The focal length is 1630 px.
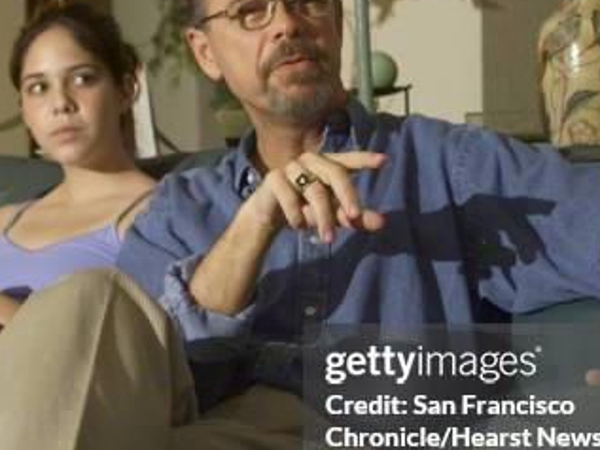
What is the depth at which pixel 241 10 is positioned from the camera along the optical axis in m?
1.99

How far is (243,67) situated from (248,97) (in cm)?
4

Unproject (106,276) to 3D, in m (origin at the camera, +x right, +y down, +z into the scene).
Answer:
(-0.20, 0.05, 1.66)

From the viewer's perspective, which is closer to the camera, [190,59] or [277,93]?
[277,93]

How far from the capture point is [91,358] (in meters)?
1.56

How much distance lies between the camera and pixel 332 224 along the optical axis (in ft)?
5.51

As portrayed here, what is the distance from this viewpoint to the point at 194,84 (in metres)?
5.65

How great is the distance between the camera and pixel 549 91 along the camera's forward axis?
2.31 meters

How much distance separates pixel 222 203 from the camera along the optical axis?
6.73 feet

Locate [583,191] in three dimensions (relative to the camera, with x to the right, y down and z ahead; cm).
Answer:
(31, -4, 180)

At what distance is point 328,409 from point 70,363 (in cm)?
41

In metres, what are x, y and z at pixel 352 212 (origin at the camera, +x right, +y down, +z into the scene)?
(0.05, -0.01, 1.65)

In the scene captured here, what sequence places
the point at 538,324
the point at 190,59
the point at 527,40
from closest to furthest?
1. the point at 538,324
2. the point at 527,40
3. the point at 190,59

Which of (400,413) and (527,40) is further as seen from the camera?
(527,40)

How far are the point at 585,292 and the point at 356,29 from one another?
2.51 ft

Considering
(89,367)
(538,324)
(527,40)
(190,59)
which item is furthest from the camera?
(190,59)

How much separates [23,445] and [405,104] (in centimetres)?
143

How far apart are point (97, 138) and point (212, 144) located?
3177 mm

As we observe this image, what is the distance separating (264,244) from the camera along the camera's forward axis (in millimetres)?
1794

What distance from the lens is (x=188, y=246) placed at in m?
2.04

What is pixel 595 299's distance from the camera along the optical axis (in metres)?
1.84

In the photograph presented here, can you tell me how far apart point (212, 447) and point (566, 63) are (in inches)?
33.8

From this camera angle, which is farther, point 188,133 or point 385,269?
point 188,133
